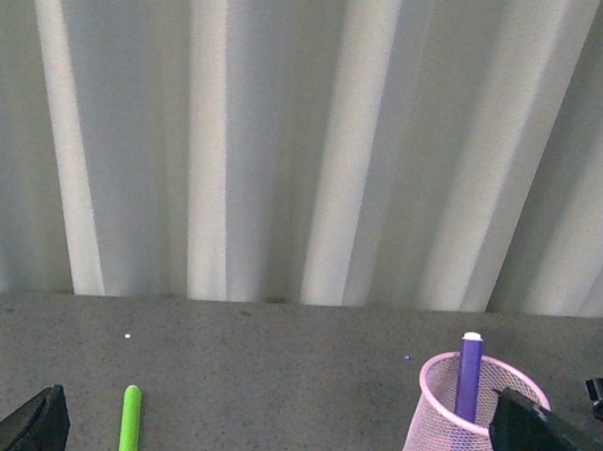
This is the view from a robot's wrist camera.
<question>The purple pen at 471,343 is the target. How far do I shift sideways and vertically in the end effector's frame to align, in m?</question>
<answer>0.181 metres right; 0.163 metres down</answer>
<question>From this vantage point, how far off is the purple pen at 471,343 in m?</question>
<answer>0.405 metres</answer>
